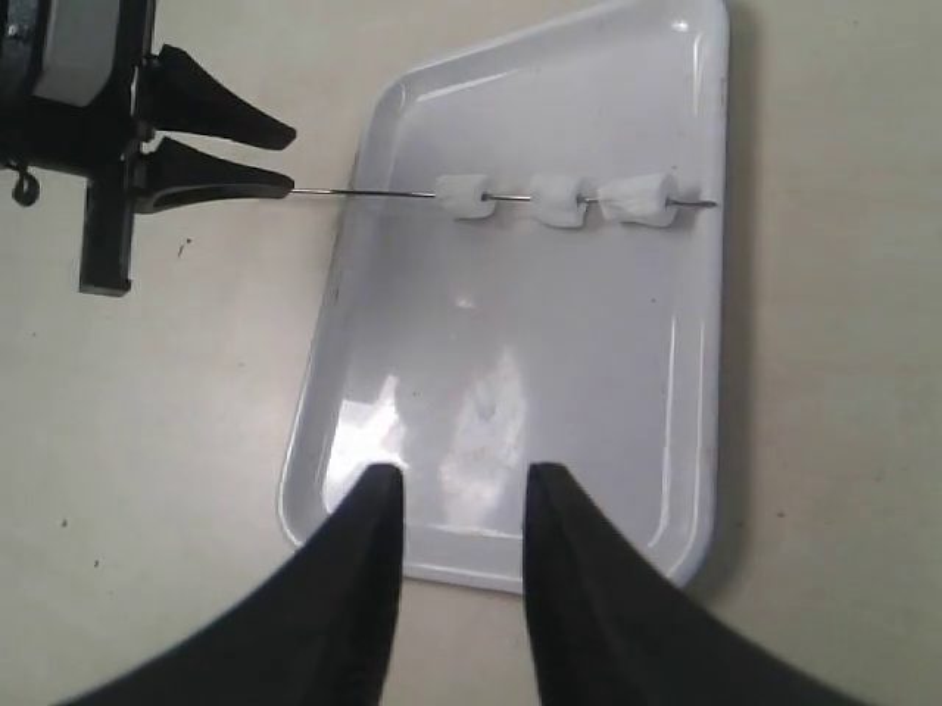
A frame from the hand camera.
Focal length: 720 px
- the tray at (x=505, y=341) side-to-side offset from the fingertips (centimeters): right by 1.8
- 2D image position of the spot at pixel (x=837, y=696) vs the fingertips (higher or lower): lower
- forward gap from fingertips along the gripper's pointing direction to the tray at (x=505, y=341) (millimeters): 184
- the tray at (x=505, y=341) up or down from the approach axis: down
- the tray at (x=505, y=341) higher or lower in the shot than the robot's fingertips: higher
